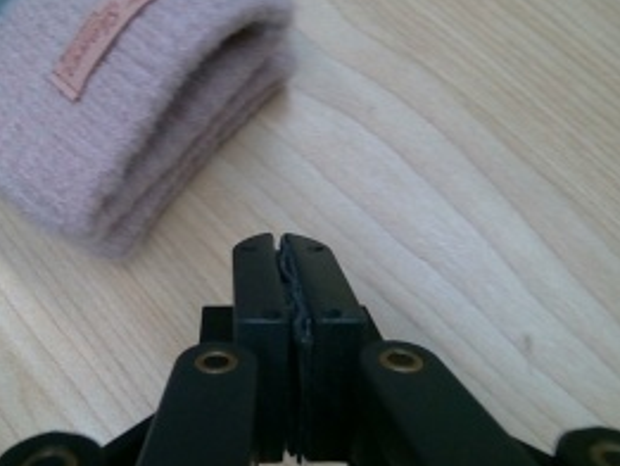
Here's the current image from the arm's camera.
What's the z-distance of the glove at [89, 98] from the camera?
The camera is 10.4 cm from the glove at [89, 98].
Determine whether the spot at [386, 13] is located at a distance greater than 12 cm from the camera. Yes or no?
Yes.
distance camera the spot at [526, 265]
I'd say 14.9 cm.
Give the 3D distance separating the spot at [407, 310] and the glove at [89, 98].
Just about 9.4 cm.
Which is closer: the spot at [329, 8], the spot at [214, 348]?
The spot at [214, 348], by the look of it.
